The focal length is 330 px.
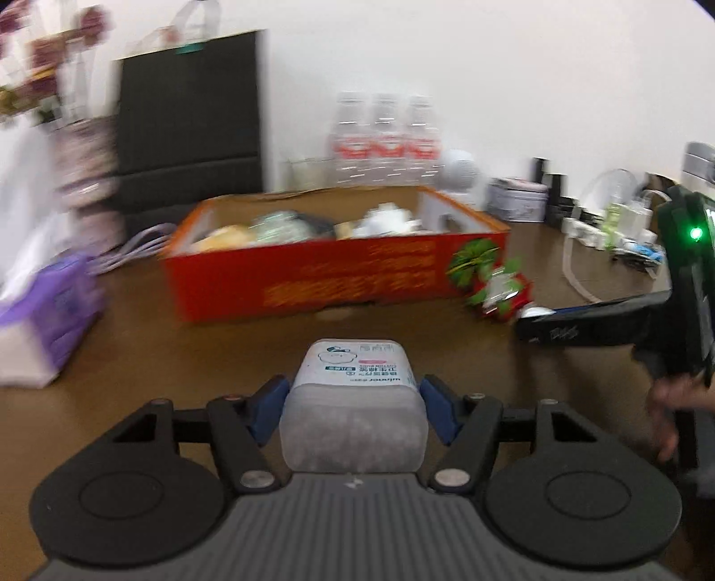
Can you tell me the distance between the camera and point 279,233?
37.5 centimetres

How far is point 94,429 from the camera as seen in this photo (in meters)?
0.17

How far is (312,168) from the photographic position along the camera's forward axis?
556mm

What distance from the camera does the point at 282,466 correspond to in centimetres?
16.1

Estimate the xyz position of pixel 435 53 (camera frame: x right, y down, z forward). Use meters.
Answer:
(0.148, -0.463, 0.491)

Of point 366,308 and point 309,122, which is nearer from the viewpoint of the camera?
point 366,308

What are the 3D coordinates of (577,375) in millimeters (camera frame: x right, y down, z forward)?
(180, 62, 224)

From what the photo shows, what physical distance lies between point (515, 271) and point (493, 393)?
0.441ft

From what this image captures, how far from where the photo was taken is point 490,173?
0.63 meters

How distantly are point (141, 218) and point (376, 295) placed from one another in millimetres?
399

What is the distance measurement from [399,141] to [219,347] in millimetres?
451

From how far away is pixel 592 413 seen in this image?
188 mm

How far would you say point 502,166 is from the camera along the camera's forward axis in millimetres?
628

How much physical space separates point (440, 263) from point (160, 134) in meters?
0.44

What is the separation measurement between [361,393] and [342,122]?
20.57 inches

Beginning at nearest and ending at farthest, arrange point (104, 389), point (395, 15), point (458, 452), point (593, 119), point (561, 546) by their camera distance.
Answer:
point (561, 546)
point (458, 452)
point (104, 389)
point (395, 15)
point (593, 119)

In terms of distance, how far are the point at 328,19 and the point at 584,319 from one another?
60.1 centimetres

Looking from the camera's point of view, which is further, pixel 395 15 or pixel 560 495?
pixel 395 15

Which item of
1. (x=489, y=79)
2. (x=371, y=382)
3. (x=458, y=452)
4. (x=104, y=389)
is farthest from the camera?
(x=489, y=79)

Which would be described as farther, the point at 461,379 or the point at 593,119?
the point at 593,119

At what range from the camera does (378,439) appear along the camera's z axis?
4.34 inches

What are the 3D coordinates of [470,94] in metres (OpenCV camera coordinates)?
(0.225, -0.405, 0.541)

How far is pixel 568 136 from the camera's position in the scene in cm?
60.7
